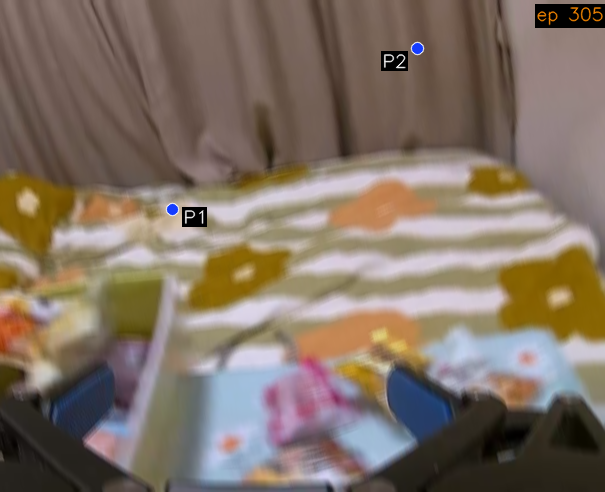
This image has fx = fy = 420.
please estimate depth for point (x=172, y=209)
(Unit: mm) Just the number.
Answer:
1211
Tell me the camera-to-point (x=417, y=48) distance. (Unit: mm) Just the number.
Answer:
1288
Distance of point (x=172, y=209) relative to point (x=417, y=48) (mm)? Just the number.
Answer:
962
